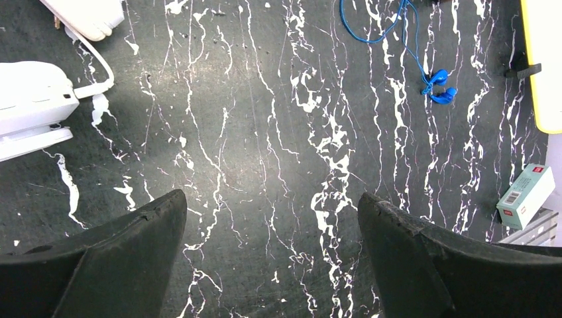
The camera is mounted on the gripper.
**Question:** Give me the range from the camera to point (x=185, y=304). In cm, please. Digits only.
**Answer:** 28.2

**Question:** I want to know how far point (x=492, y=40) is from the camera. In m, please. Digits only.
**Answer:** 0.415

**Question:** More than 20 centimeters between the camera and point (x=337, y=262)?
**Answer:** Yes

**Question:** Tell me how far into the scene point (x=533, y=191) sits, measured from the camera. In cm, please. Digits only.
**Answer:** 49.2

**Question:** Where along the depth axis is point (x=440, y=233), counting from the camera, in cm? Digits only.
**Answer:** 8.8

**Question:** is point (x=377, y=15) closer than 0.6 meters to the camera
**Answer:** Yes

